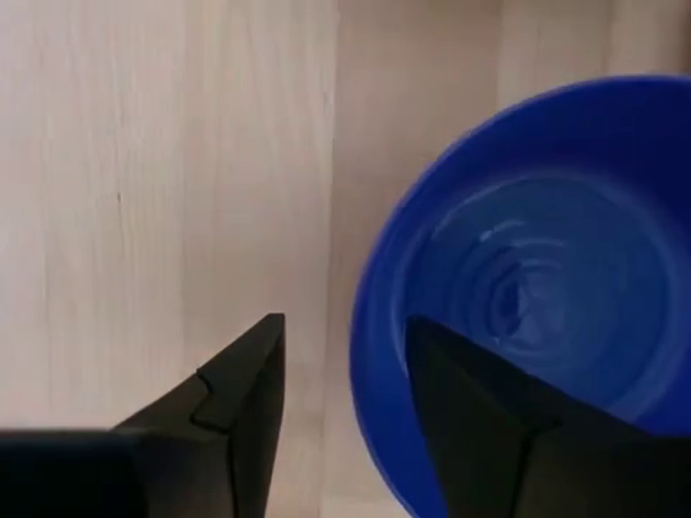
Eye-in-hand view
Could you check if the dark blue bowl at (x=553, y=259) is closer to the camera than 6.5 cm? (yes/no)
no

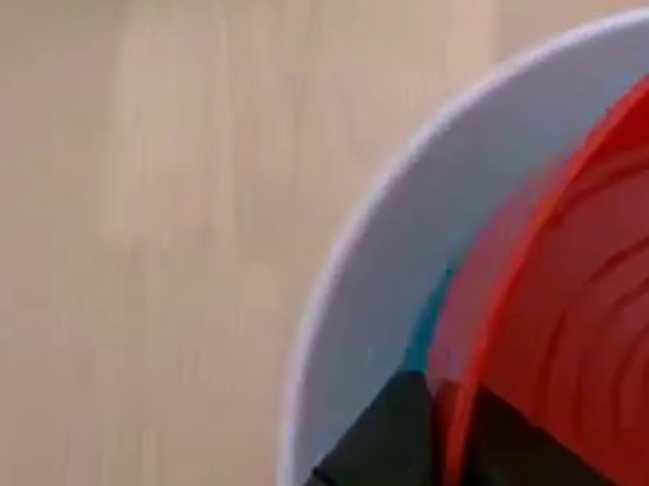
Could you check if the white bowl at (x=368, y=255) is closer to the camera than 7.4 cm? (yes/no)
no

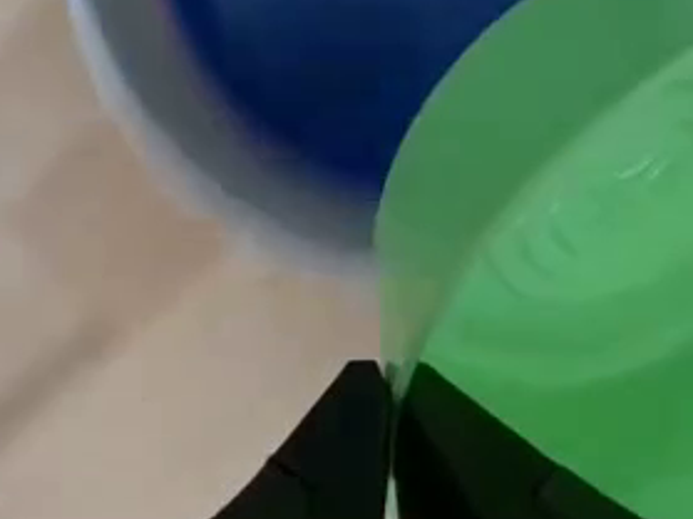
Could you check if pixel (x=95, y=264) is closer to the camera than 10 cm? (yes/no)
no

